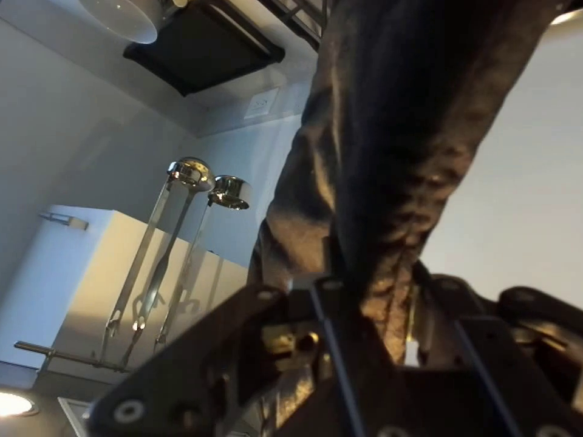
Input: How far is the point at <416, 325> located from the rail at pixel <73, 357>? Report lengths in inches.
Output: roughly 24.8 inches
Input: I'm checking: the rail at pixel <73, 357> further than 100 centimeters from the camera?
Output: nope
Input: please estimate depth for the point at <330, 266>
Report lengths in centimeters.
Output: roughly 14.3 centimeters
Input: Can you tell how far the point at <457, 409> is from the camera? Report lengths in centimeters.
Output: roughly 8.5 centimeters
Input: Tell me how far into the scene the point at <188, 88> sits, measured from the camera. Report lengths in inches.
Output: roughly 52.8 inches
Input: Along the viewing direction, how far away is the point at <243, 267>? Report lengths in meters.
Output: roughly 0.883 meters
